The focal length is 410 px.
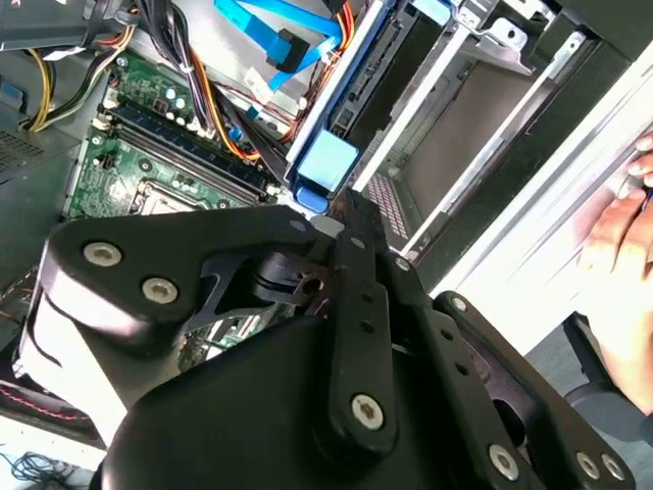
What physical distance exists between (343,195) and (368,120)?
0.06 metres

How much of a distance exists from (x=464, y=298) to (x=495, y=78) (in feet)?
0.65

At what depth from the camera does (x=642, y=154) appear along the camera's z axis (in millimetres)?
364

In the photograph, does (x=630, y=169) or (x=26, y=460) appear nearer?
(x=630, y=169)

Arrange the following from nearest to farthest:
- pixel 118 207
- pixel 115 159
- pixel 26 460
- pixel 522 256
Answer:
1. pixel 115 159
2. pixel 118 207
3. pixel 522 256
4. pixel 26 460

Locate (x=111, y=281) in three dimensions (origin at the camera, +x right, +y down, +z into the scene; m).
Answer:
(-0.037, 0.007, 0.070)

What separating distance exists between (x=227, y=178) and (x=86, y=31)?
0.453ft

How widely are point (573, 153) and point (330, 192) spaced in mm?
274

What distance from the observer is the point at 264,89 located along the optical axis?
0.923 feet

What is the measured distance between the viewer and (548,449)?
0.09m

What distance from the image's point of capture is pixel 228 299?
110 mm

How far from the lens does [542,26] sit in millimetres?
168

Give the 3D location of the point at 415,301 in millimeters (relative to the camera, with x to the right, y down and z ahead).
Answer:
(26, 17, 115)

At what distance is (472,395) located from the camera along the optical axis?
0.08 m

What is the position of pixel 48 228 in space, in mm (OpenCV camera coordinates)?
(-262, -13, 379)

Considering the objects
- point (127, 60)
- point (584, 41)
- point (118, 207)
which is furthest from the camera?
point (118, 207)

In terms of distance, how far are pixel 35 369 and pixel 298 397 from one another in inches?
2.23

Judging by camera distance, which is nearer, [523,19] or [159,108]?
[523,19]

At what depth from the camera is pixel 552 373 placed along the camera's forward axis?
5.524ft

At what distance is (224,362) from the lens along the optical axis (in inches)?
2.81

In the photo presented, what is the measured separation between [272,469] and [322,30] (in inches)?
9.01

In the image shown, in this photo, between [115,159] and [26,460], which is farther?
[26,460]

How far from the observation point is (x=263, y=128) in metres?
0.30
